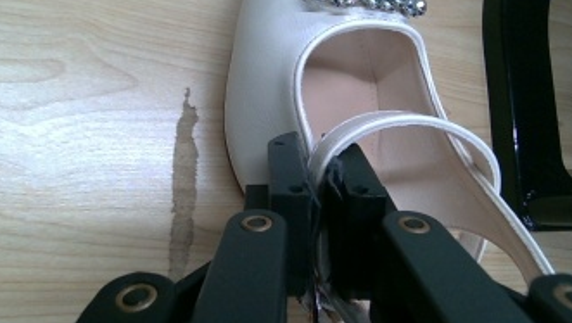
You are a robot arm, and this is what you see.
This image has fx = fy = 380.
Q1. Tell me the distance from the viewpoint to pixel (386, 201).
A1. 8.2 centimeters

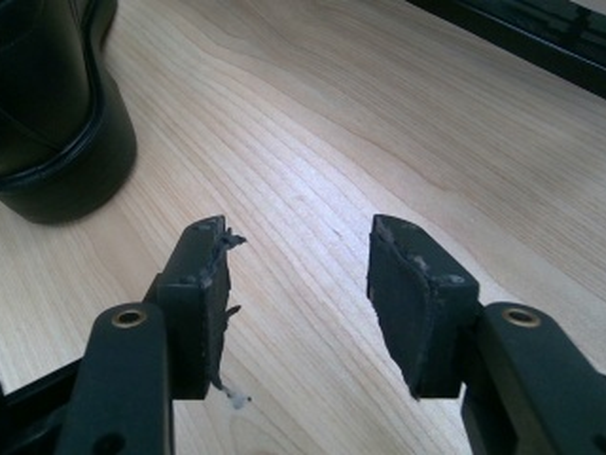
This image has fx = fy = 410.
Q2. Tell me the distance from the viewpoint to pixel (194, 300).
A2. 7.1 centimeters

